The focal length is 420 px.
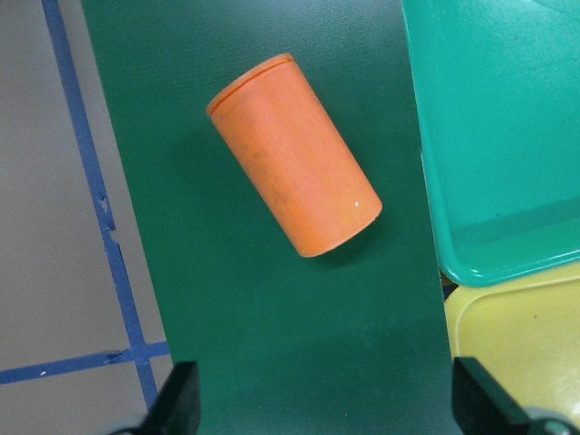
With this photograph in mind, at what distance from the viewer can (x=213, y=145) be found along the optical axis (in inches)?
8.19

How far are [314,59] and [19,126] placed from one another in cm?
19.8

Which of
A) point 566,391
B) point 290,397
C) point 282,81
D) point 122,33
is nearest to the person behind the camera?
point 282,81

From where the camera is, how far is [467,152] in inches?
11.13

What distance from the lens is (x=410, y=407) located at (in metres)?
0.235

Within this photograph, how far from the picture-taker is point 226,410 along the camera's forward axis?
228 millimetres

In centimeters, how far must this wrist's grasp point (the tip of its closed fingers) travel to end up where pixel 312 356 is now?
6.8

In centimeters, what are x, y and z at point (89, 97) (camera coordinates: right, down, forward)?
(-12.9, -7.8, 26.9)

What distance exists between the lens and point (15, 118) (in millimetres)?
269

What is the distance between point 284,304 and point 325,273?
28mm

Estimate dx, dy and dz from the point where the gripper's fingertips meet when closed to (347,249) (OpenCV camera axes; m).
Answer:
(0.017, -0.042, 0.059)

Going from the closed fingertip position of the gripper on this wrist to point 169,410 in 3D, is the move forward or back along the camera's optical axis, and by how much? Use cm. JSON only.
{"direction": "back", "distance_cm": 4.6}

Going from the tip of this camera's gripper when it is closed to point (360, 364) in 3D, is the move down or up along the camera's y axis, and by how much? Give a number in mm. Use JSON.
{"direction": "down", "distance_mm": 22}

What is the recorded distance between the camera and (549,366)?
0.313 m

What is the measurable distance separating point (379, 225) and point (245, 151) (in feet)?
0.268

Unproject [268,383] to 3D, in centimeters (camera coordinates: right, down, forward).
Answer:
(-1.2, 8.9, 22.7)

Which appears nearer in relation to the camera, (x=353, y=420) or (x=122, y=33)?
(x=122, y=33)

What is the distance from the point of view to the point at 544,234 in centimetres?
28.4

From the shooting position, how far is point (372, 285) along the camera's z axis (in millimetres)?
223

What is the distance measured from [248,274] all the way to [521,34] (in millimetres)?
236

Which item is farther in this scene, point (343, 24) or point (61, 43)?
point (61, 43)

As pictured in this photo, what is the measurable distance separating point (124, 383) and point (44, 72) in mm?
216

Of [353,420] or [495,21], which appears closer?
[353,420]

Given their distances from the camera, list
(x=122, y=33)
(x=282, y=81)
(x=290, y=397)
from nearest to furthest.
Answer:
(x=282, y=81) → (x=122, y=33) → (x=290, y=397)

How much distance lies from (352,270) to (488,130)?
0.145 meters

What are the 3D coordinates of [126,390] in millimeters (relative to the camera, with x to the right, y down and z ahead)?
(-117, 122, 299)

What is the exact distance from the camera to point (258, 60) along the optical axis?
204 mm
